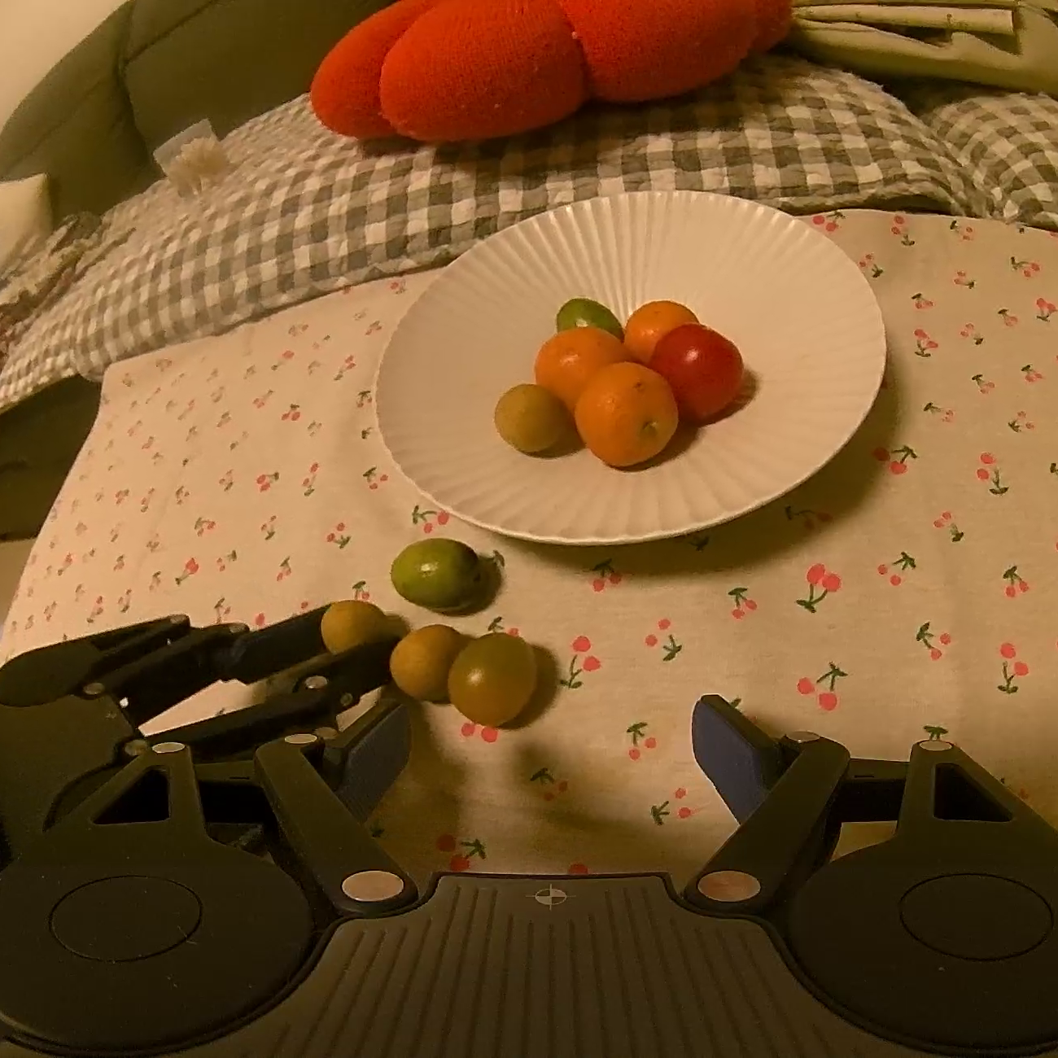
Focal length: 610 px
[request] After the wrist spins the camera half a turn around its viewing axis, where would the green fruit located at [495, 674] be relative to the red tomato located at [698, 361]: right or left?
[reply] Right
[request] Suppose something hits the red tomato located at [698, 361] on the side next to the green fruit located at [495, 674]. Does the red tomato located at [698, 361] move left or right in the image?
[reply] Right
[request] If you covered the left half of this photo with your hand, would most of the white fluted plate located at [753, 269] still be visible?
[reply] Yes
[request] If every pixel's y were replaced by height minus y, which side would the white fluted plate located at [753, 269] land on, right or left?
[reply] Right
